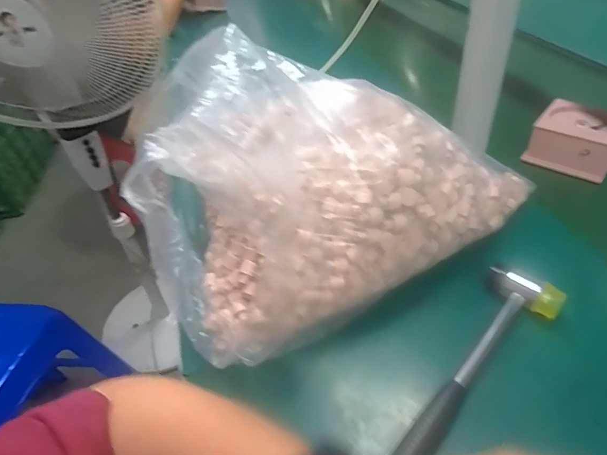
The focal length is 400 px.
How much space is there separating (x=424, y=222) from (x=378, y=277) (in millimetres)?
67

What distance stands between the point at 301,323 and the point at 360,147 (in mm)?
167

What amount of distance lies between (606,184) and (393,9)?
1.389m

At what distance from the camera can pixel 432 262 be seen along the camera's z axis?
39.3cm

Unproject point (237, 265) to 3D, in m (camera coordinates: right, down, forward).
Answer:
(-0.060, 0.036, 0.378)

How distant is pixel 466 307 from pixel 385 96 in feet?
0.764

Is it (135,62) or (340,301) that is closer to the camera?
(340,301)

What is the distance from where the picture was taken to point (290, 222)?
0.358 m

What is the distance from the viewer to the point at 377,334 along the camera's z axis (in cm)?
38.6

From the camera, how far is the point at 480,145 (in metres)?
0.540

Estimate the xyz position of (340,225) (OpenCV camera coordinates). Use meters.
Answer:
(0.033, -0.001, 0.345)

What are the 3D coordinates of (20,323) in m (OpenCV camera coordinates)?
(-0.591, 0.205, 0.893)

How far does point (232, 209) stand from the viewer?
40.6 cm

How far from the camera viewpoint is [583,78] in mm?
769

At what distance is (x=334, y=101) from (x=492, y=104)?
24.9cm

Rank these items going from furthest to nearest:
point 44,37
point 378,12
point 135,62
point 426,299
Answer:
point 378,12, point 135,62, point 44,37, point 426,299

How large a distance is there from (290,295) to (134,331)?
1.144 metres

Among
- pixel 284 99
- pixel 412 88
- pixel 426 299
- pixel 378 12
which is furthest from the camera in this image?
pixel 412 88

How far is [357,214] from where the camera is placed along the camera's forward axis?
0.339m

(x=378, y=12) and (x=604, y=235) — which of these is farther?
(x=378, y=12)

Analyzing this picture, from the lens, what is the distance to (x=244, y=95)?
27.7 cm

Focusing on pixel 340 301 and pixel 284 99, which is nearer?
pixel 284 99

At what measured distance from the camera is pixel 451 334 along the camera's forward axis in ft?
1.284
